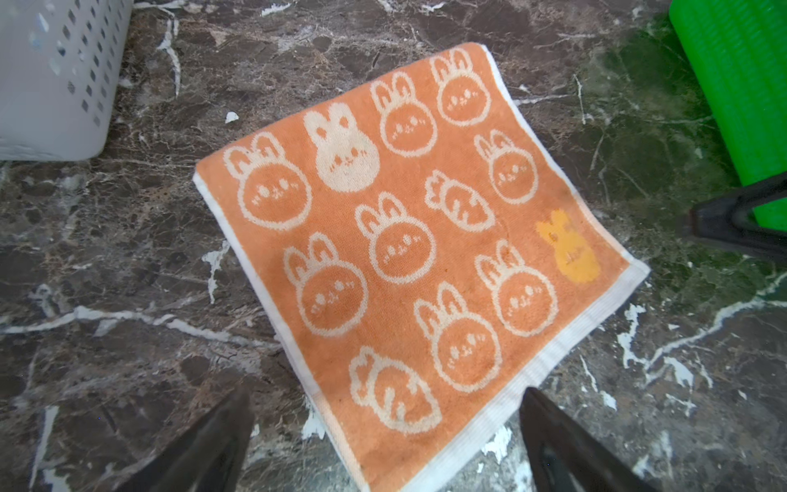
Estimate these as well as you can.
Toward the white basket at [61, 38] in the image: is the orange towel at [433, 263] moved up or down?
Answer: up
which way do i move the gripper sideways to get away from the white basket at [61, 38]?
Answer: right
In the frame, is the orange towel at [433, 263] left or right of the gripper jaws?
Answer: right
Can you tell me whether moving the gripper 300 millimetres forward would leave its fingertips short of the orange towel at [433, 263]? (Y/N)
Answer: N
